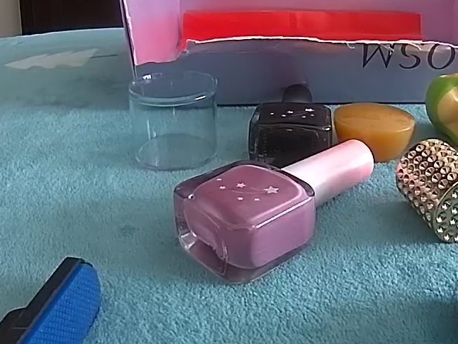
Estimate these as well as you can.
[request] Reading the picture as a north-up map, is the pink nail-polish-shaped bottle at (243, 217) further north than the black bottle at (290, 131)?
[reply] No.
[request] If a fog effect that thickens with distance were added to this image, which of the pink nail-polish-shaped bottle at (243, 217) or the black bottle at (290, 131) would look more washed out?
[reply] The black bottle.
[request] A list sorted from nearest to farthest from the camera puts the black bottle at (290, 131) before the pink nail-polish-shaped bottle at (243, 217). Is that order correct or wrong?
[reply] Wrong.
